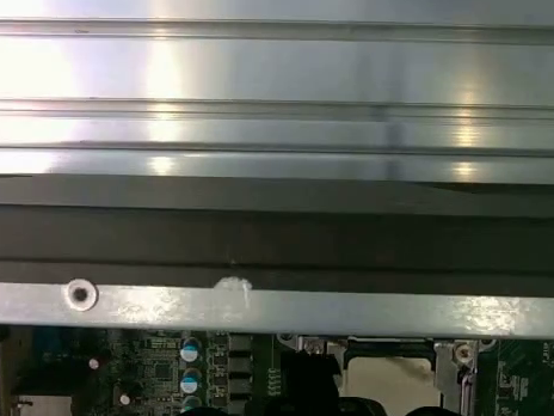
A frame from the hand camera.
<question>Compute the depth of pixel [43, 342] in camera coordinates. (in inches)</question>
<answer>Approximately 8.7 in</answer>
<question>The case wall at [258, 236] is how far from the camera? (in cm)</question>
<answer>Approximately 7.0 cm</answer>
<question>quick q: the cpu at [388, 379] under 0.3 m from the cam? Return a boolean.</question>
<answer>True</answer>
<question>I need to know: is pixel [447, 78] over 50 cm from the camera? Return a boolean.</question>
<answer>False</answer>
